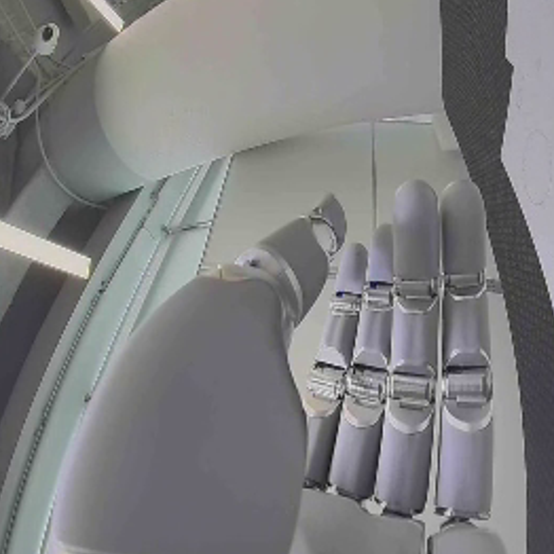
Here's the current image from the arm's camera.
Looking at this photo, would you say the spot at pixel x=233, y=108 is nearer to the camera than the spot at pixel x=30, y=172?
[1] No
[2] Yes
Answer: 2
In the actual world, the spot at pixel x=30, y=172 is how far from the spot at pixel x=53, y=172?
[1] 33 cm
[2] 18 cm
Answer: 2
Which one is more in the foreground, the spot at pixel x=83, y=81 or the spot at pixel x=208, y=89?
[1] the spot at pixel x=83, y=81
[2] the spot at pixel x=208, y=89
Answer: 2
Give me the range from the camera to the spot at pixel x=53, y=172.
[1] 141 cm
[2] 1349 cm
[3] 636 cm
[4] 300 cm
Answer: 1
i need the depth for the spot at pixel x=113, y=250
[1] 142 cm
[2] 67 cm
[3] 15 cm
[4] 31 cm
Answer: 1
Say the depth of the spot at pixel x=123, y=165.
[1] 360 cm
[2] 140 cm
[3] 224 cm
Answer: 2
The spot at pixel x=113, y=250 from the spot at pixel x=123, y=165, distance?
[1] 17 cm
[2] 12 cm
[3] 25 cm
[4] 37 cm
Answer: 4
